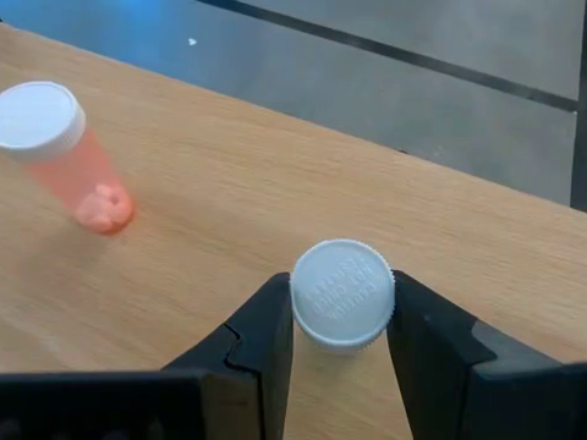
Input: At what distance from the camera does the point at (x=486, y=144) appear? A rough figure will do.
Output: The depth is 145 centimeters.
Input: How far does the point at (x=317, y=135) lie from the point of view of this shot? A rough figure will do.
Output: 20 centimeters from the camera.
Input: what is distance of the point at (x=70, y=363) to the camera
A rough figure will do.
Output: Estimated at 15 centimeters.
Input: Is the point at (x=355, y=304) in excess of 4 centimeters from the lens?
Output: yes
